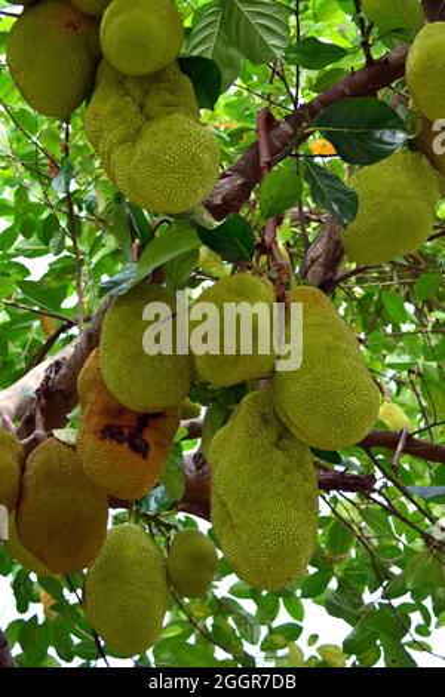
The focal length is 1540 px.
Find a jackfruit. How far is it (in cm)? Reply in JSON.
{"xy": [263, 496], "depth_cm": 267.2}
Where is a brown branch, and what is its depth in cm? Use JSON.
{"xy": [298, 132], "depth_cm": 294.4}
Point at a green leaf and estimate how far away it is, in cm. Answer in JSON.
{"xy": [362, 129], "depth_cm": 285.4}
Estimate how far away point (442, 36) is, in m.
2.90
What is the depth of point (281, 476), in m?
2.70
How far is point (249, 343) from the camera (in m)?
2.59
